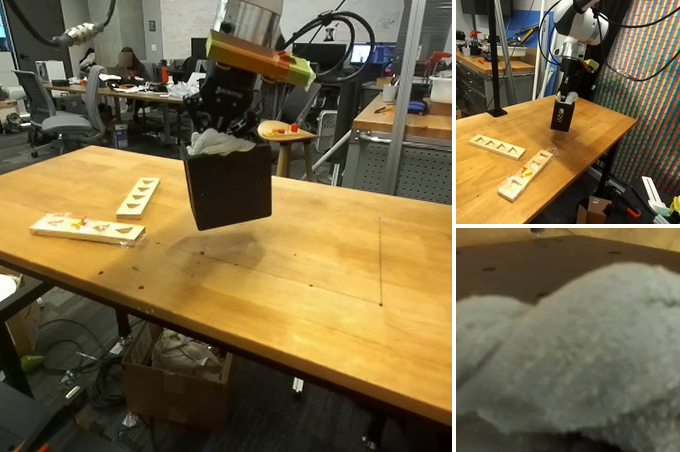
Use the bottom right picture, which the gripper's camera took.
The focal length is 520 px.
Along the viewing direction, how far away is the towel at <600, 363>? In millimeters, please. 116 millimeters
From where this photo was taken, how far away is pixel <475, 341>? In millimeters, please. 121 millimeters
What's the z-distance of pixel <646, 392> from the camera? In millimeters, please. 116 millimeters
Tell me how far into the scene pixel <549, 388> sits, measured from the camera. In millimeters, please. 118 millimeters
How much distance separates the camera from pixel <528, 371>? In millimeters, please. 117 millimeters
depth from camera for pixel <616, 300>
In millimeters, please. 119 millimeters
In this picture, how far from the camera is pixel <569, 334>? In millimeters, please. 117 millimeters
